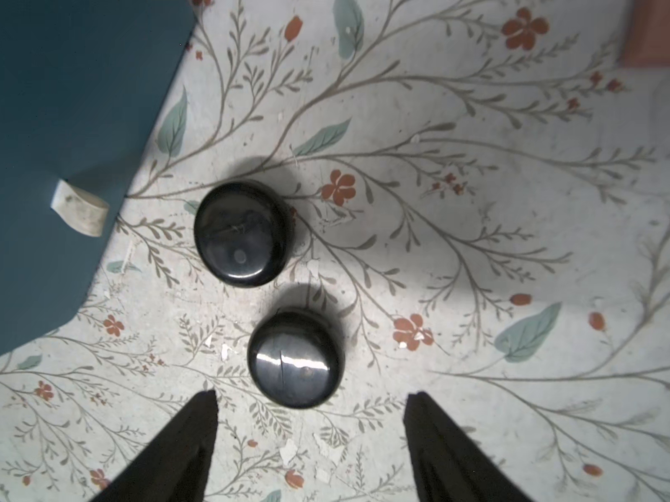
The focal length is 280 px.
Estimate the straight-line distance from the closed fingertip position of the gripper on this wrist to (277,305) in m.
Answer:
0.064

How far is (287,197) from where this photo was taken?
138 mm

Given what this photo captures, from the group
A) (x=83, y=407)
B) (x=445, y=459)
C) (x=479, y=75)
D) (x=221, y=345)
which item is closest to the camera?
(x=445, y=459)

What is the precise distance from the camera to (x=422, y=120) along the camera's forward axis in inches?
4.87

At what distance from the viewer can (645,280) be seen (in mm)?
126

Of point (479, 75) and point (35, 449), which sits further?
point (35, 449)

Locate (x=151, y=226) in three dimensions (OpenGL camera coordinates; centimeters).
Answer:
(-10.4, 1.3, -15.2)

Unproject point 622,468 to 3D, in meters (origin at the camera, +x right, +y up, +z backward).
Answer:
(0.133, -0.094, -0.144)

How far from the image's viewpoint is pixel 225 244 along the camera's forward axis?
0.410 feet

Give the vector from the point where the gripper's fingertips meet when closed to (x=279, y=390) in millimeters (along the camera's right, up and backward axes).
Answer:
(-21, -14, -41)

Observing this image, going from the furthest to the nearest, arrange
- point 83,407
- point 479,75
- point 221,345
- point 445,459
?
point 83,407
point 221,345
point 479,75
point 445,459

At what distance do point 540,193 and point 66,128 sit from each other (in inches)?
7.57

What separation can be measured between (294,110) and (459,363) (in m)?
0.138

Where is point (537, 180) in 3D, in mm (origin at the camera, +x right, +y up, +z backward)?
(84, 27, -123)

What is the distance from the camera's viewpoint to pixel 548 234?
127mm

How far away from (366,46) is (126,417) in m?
0.251

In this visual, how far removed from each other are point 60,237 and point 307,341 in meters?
0.126

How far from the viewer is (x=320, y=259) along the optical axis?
14.2 centimetres

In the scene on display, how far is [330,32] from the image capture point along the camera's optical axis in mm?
121

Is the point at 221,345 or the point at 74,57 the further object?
the point at 221,345

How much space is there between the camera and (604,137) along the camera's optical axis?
117 millimetres

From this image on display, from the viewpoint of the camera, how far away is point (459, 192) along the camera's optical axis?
0.419 feet

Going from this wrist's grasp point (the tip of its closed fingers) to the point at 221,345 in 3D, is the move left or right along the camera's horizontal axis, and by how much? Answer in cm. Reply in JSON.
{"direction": "left", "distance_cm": 6.0}

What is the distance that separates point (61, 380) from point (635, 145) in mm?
337

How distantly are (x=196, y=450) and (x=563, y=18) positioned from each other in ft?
0.611

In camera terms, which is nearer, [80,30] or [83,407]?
[80,30]

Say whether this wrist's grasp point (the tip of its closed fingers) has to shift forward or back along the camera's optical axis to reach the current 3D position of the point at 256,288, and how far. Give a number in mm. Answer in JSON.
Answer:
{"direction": "forward", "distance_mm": 54}
